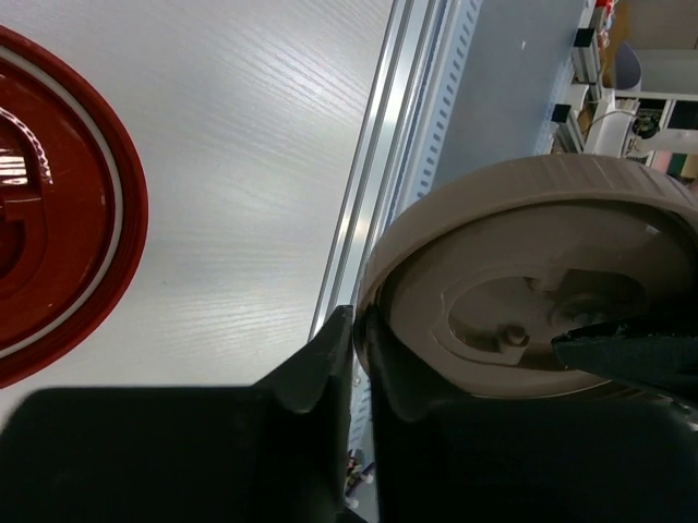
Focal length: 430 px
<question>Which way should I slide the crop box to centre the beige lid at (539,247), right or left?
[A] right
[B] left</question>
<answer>A</answer>
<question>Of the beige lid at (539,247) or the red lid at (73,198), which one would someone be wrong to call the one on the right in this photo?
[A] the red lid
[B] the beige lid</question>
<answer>A</answer>
